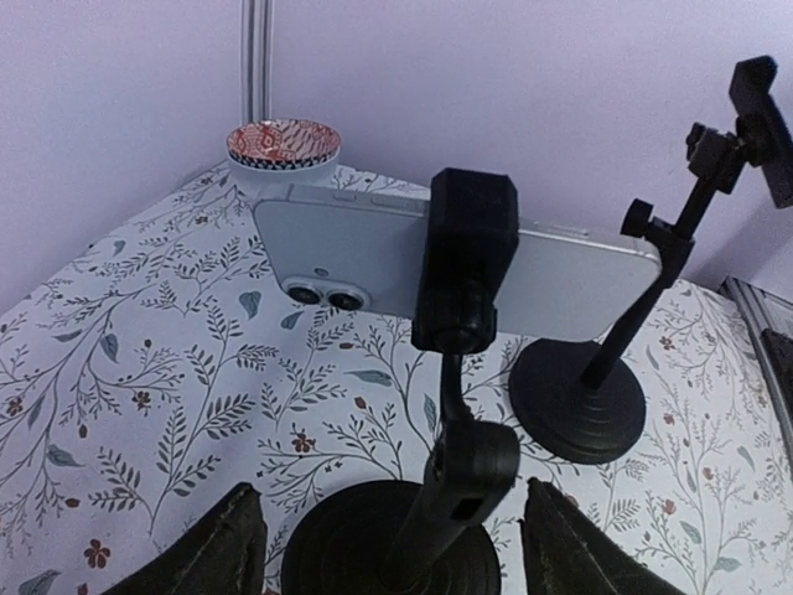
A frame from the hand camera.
Operator: Do we move right or left to line up with the black phone stand near column 576, row 397?
Robot: My answer: right.
Operator: Robot self-check: advance 20 cm in gripper direction; still short of the black phone stand near column 576, row 397? Return a boolean.
Robot: False
